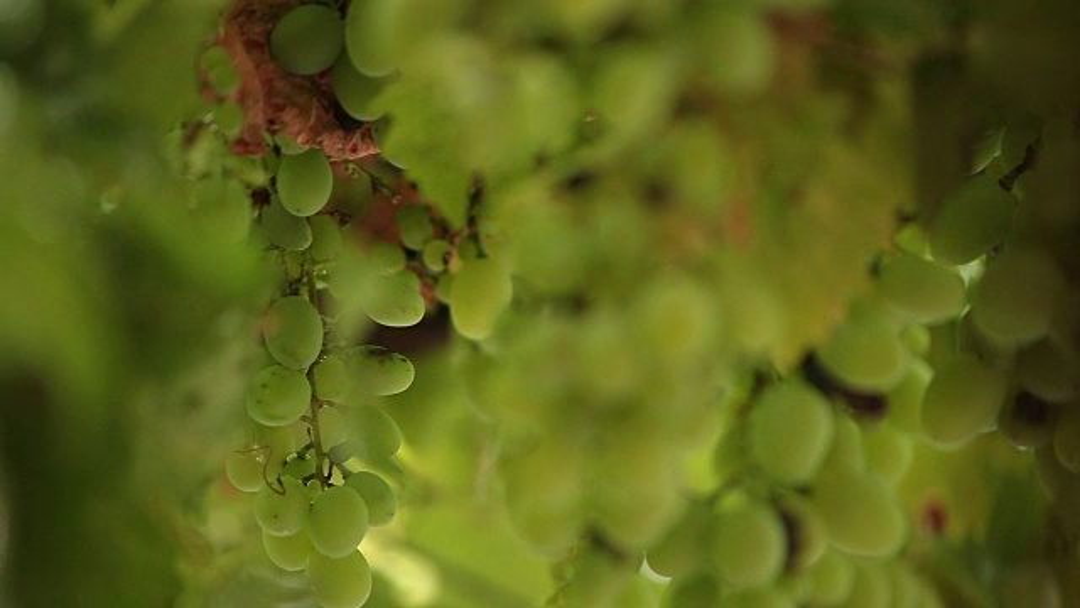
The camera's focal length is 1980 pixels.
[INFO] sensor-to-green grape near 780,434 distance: 0.357 metres.
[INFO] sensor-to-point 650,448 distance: 0.314 metres.
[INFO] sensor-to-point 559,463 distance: 0.324 metres.
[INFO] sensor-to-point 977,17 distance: 0.357 metres.
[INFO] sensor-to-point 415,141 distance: 0.407 metres.
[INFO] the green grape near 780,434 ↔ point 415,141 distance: 0.103 metres.
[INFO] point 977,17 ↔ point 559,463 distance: 0.114 metres.
